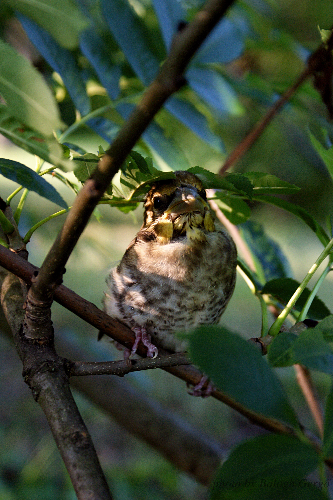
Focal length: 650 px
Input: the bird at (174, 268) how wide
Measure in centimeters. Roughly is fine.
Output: 7 cm
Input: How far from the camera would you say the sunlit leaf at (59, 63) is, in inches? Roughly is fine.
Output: 16 in
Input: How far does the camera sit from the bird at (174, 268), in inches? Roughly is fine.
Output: 16 in
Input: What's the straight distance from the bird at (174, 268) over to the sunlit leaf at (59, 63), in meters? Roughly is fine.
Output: 0.15 m
